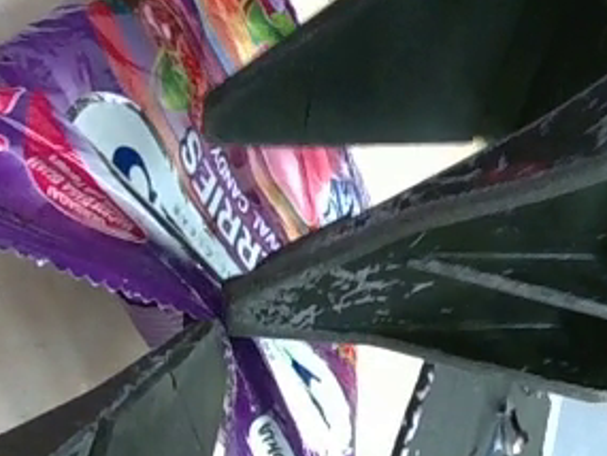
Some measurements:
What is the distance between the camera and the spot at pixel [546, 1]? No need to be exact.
around 7 in

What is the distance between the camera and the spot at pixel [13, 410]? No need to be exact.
around 7 in

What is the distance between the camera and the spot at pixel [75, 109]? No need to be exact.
around 6 in

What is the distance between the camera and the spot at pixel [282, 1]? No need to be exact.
around 10 in

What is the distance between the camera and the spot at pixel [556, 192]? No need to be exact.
around 5 in

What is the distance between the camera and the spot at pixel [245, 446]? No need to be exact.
around 7 in

